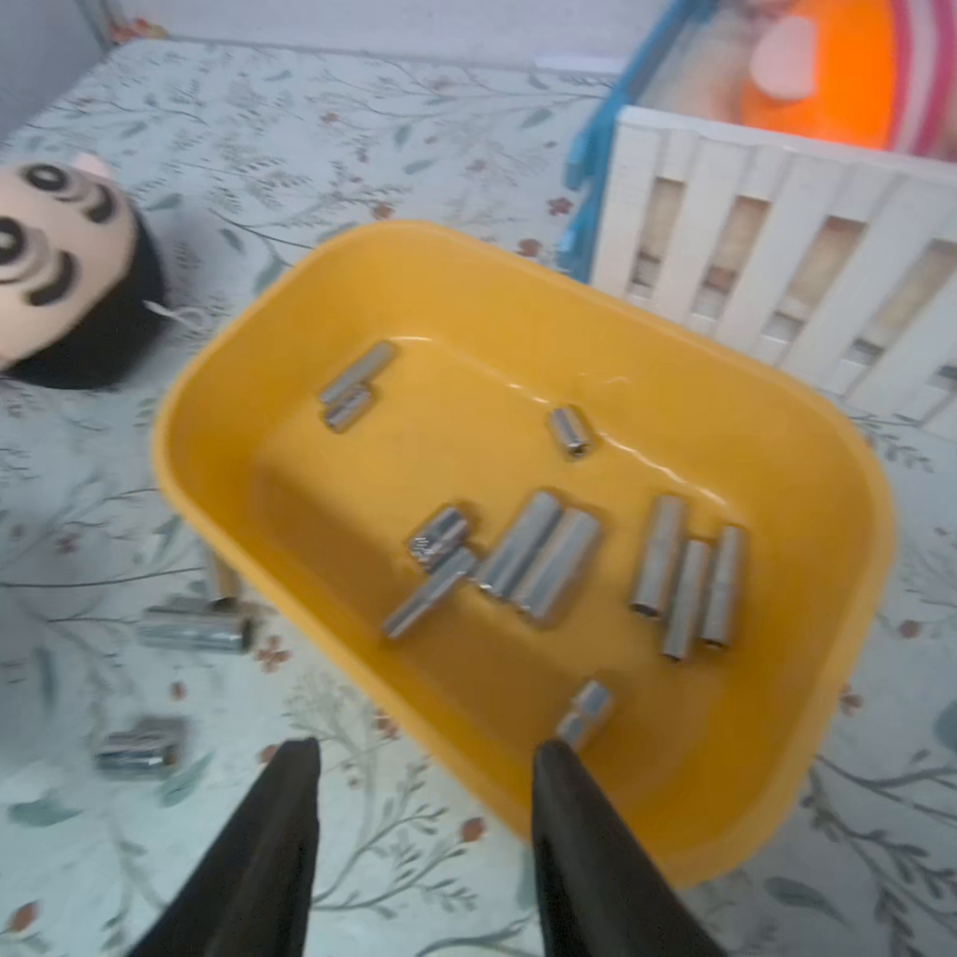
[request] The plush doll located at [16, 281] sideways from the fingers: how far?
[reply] 193 mm left.
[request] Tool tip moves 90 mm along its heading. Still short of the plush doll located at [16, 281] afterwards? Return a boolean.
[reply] True
